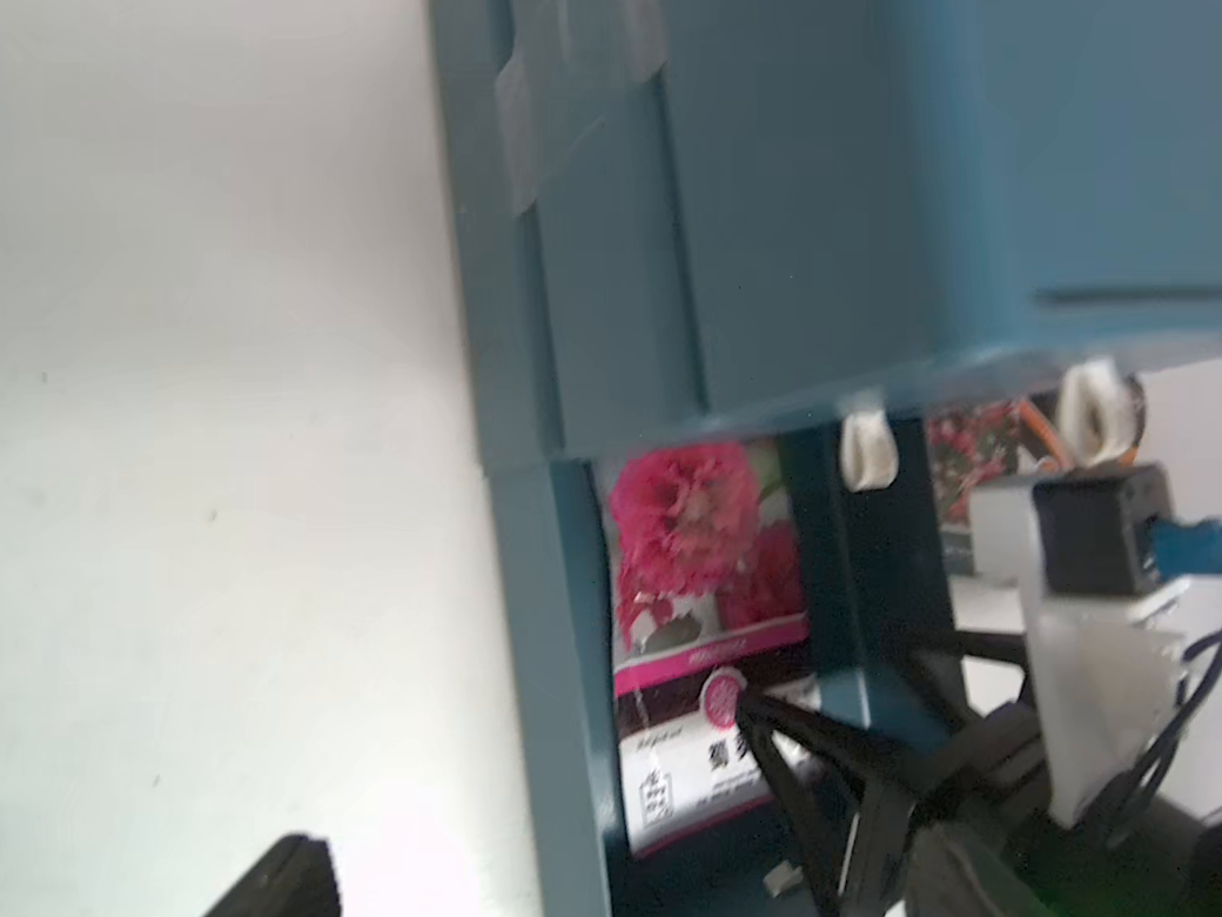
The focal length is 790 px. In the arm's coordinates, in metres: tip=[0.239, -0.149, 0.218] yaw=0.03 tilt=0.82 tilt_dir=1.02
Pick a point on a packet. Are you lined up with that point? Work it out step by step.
Packet: at (705, 579)
Where the gripper would land if it went straight down: (323, 678)
Offset right in the image ≈ 0.161 m
Offset up in the image ≈ 0.031 m
Image right, in the arm's axes = (cos(yaw), sin(yaw)) = (cos(0.03), sin(0.03)) = (1.000, 0.030)
Image up, in the arm's axes = (-sin(yaw), cos(yaw)) = (-0.030, 1.000)
Move = offset right * image right + offset up * image up = 0.161 * (1.000, 0.030) + 0.031 * (-0.030, 1.000) = (0.160, 0.036) m
Goal = tip + move = (0.239, -0.149) + (0.160, 0.036) = (0.399, -0.113) m
Length of the move = sqrt(0.160^2 + 0.036^2) = 0.164 m
Lined up (within 0.02 m)? 0.164 >= 0.02, so no
